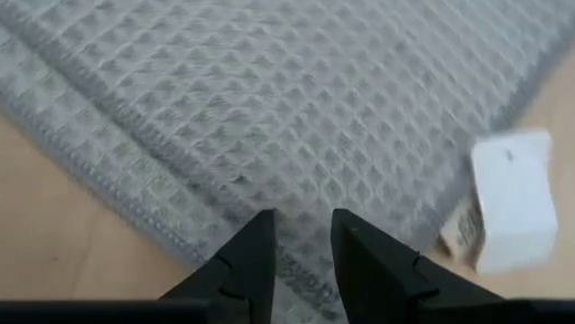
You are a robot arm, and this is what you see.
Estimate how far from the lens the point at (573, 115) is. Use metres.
0.159
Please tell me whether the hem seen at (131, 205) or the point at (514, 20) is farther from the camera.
point at (514, 20)
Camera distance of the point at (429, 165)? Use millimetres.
133
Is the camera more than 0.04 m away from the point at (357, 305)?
Yep
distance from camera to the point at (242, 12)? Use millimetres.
124
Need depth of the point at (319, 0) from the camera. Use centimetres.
13.3
